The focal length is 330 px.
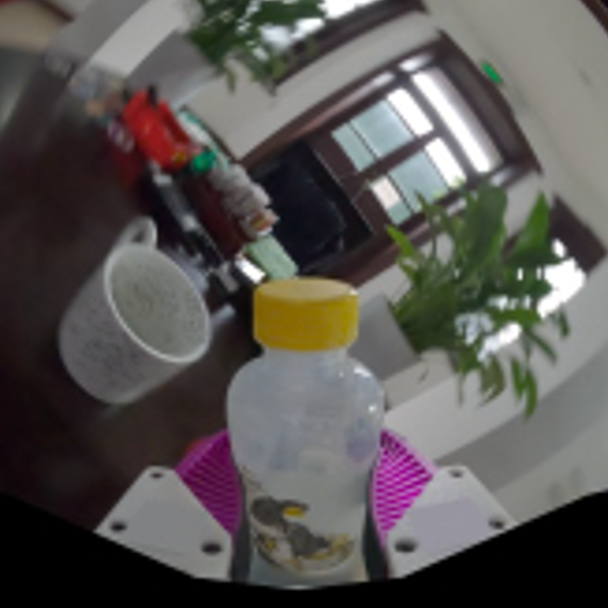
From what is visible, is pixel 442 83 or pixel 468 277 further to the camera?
pixel 442 83

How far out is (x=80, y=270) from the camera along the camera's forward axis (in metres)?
0.235

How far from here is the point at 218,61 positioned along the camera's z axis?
49.2 cm

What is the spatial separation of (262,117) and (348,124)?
0.963m

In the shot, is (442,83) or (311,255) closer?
(311,255)

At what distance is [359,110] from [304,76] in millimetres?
742

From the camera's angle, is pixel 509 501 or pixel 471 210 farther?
pixel 509 501

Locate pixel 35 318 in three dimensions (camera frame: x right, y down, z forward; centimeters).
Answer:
(-19.1, 1.3, 17.3)

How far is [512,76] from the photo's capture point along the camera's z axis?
2.264 meters

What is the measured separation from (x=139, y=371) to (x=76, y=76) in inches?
20.65

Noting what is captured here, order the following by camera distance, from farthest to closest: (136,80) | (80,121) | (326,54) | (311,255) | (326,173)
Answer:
1. (326,54)
2. (326,173)
3. (311,255)
4. (136,80)
5. (80,121)

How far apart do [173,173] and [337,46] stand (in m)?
3.316

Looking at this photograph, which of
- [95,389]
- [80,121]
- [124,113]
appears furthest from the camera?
[124,113]

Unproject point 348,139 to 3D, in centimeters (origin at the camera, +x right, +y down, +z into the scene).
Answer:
(50.6, -182.9, 330.4)

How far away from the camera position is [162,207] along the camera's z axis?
38.4cm

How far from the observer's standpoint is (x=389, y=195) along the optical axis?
134.59 inches

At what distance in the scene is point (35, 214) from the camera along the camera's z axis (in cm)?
20.4

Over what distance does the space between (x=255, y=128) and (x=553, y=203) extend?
135.66 inches

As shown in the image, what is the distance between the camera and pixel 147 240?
244mm

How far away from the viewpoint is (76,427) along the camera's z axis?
0.540 feet

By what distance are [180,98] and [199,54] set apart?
0.363 ft

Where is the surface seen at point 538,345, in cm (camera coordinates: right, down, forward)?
(48.1, 8.8, 53.5)

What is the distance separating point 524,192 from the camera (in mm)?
2796
